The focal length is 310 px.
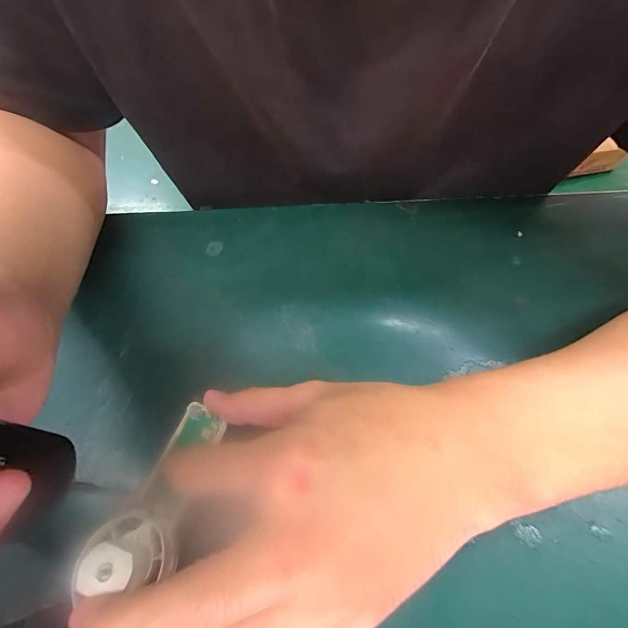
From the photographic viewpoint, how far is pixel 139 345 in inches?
8.33

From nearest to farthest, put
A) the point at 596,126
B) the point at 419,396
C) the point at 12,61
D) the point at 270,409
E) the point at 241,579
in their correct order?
the point at 241,579, the point at 419,396, the point at 270,409, the point at 596,126, the point at 12,61

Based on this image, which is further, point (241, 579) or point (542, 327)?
point (542, 327)

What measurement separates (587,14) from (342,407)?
0.717 ft

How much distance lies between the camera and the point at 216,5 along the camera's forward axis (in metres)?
0.181

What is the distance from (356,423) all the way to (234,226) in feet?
0.631

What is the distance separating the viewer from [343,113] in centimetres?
21.3

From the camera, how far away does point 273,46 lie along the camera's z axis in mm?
193

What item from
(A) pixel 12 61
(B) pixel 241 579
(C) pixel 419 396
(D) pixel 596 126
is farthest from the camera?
(A) pixel 12 61

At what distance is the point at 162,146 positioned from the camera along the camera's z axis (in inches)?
10.23

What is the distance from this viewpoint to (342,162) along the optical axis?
243 mm

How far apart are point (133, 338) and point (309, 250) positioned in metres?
0.137

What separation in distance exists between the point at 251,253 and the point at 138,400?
0.127 meters

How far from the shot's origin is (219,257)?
0.240m

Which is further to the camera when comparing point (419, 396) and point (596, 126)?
point (596, 126)

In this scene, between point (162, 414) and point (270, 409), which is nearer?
point (270, 409)

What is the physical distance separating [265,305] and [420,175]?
159 mm

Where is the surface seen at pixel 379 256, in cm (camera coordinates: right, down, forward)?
(4.8, -4.1, 22.6)

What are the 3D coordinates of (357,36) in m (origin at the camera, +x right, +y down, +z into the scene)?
(0.025, -0.154, 0.176)

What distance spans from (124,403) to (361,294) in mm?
167

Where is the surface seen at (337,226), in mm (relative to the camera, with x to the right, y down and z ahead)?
(19, -69, 246)

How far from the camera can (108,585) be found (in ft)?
0.409

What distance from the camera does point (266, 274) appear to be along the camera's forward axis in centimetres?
23.1
